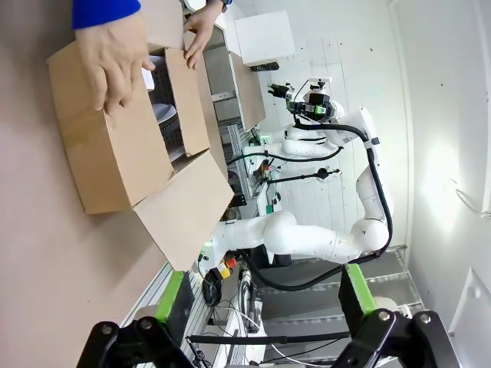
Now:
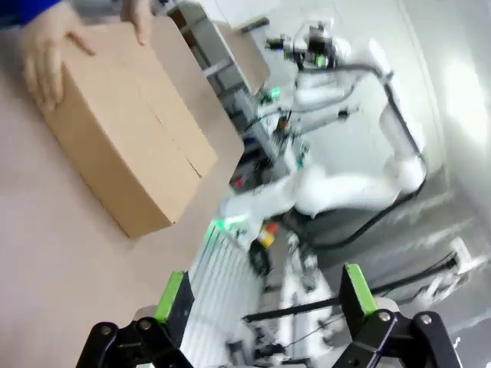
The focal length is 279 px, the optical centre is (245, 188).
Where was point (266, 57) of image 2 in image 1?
[265, 101]
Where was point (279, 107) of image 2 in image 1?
[266, 150]
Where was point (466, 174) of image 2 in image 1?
[426, 254]
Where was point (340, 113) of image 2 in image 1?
[320, 170]
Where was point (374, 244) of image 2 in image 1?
[322, 303]
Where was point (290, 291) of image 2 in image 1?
[234, 326]
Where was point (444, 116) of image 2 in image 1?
[418, 196]
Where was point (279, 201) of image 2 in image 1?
[248, 236]
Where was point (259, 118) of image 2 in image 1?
[245, 155]
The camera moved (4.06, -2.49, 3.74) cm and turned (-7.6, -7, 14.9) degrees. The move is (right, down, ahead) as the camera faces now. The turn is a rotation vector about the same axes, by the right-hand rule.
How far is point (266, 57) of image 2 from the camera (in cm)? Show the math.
In image 1: (265, 101)
Lens distortion: too large to triangulate
Depth ~ 286.2 cm
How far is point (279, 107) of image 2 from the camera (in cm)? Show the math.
In image 1: (266, 150)
Lens distortion: small
Without the rotation = (266, 150) rotated by (7.6, 7, -14.9) degrees = (286, 102)
Disparity in x = 286 - 279 = 7 px, too small to triangulate
Depth ~ 185.1 cm
